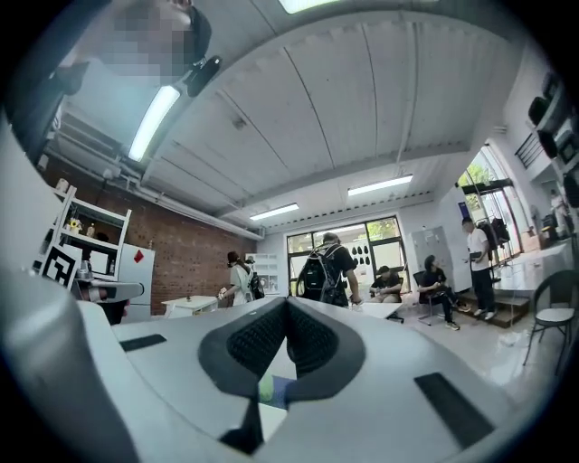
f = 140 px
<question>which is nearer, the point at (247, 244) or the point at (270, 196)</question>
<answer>The point at (270, 196)</answer>
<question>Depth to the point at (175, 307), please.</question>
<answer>Approximately 1.63 m</answer>
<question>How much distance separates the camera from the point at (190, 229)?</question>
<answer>Approximately 3.11 m</answer>
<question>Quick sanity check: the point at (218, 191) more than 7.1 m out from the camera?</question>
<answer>No</answer>
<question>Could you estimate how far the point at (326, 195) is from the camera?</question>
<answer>Approximately 3.33 m</answer>
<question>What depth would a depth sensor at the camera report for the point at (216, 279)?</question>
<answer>Approximately 3.52 m</answer>
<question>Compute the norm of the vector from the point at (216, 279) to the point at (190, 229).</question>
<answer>Approximately 1.57 m</answer>
